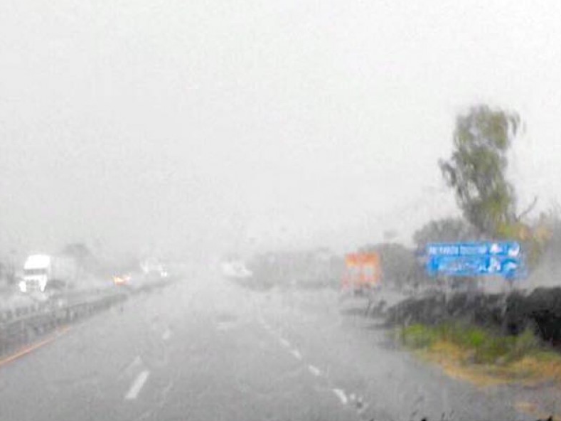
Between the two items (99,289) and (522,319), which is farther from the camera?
(99,289)

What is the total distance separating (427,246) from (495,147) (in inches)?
240

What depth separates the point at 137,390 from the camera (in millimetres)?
16779

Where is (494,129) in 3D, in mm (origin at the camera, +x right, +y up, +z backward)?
(6701, 2527, -33691)

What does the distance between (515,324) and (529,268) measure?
1191 centimetres

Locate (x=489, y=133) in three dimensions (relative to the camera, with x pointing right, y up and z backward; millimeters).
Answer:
(6551, 2417, -33723)

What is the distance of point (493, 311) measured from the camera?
26297mm

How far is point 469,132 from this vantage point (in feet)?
111

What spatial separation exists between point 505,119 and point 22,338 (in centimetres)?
1606

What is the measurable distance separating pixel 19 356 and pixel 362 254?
23374mm

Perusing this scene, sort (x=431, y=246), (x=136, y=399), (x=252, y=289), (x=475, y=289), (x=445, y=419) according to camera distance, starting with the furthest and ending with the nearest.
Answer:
(x=252, y=289), (x=475, y=289), (x=431, y=246), (x=136, y=399), (x=445, y=419)

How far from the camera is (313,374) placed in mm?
18826

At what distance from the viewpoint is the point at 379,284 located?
4744 centimetres

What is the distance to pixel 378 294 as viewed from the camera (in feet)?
151

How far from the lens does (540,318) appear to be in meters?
22.7

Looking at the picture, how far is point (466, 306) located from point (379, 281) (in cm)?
1768

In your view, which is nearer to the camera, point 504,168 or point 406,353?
point 406,353

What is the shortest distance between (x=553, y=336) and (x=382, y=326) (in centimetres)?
1096

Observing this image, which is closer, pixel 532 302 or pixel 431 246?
pixel 532 302

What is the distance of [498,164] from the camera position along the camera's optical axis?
33.8 m

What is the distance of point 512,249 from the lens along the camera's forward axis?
1107 inches

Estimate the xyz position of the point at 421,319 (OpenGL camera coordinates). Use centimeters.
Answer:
(414, -321, -3164)

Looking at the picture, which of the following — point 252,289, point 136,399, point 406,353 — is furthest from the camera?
point 252,289
